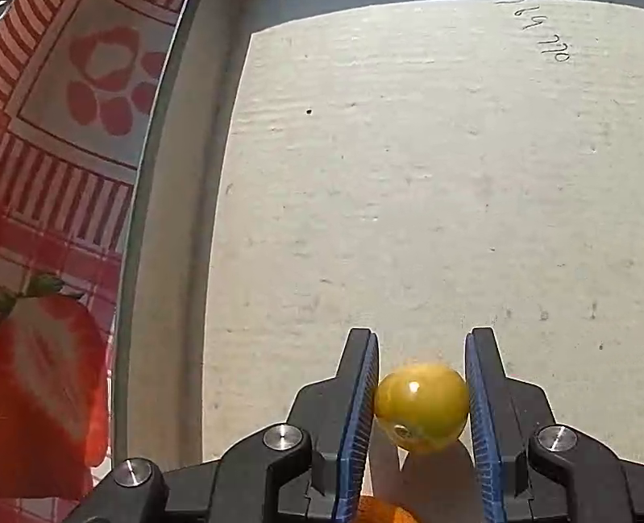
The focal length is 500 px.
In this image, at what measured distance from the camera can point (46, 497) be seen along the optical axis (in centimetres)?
15.0

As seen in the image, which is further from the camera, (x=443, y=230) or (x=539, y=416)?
(x=443, y=230)

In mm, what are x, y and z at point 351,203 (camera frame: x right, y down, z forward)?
(9, -18, 151)

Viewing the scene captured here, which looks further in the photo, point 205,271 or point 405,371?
point 205,271

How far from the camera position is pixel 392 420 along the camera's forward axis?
109mm

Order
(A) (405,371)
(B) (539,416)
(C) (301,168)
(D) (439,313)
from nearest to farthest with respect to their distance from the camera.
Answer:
(B) (539,416), (A) (405,371), (D) (439,313), (C) (301,168)

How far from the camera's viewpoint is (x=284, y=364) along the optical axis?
0.145 metres

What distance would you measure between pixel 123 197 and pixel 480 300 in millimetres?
127

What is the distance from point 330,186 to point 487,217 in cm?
4.9

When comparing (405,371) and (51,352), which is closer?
(405,371)

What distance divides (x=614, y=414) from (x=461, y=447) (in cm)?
4.5

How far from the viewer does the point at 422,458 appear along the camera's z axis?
0.130 m

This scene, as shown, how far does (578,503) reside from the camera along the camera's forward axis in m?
0.060

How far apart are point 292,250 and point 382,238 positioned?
28 mm

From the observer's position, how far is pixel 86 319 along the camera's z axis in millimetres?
163

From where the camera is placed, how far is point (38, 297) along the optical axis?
159 millimetres

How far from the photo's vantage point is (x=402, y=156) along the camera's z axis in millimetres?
151

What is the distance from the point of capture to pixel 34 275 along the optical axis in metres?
0.159

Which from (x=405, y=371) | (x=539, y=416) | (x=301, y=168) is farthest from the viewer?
(x=301, y=168)

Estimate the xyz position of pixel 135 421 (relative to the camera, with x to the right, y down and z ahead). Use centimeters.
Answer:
(-5.2, 4.3, 12.5)

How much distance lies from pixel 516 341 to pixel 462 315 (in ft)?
0.056

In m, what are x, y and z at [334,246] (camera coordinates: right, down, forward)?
(0.004, -0.004, 0.149)

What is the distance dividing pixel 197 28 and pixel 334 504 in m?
0.146
